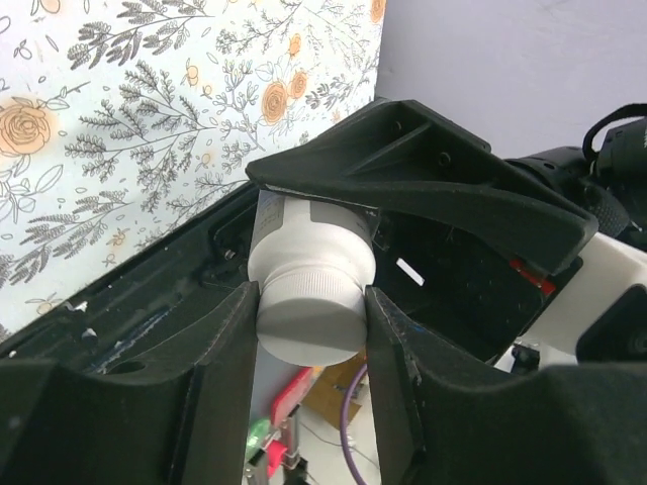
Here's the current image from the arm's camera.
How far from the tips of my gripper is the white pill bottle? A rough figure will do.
2 centimeters
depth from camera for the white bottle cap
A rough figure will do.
13 centimeters
